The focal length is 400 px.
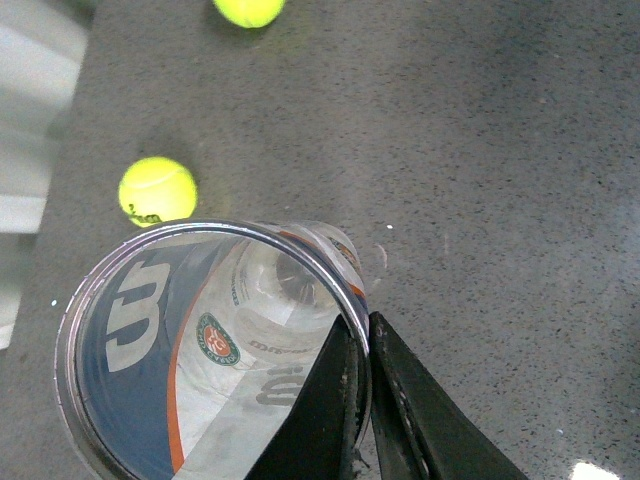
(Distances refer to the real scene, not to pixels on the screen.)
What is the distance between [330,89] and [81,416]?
33.1cm

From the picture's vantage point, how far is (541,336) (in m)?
0.31

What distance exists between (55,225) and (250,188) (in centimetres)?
24.3

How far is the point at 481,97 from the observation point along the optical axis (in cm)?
33.1

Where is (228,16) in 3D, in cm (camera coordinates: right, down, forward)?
(-8.3, -20.9, 36.1)

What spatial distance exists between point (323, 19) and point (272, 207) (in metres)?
0.18

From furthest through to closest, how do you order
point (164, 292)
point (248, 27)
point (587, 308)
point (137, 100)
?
point (137, 100) > point (248, 27) > point (587, 308) > point (164, 292)

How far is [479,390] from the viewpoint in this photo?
323 millimetres

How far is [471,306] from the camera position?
1.074 ft

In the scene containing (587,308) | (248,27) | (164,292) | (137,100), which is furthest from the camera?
(137,100)

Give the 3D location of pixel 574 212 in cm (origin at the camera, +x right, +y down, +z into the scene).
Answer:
(19.9, -2.6, 30.9)

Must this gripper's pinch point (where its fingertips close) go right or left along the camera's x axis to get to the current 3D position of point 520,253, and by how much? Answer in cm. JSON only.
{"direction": "right", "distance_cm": 15.2}

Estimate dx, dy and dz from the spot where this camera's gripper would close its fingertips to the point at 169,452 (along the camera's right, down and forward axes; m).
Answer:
(-0.054, 0.041, 0.018)

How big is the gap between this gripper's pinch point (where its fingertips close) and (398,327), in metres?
0.25

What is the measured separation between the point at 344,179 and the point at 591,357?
0.24 meters

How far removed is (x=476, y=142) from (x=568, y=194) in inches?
3.22

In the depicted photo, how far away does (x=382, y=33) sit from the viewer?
0.36 meters

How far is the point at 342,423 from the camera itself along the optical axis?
0.217 feet

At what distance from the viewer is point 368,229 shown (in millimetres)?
352

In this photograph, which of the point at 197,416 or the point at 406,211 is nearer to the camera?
the point at 197,416

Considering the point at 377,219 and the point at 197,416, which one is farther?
the point at 377,219

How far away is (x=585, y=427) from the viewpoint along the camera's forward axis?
30.3 cm

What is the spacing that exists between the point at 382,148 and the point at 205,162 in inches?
6.87

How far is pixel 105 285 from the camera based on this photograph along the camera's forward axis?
110 mm

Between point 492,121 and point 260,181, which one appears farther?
point 260,181

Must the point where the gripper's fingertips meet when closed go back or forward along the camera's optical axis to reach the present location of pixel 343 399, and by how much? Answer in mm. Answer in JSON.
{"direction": "back", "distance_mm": 31}

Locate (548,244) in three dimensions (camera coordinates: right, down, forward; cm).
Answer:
(18.1, -0.1, 31.3)
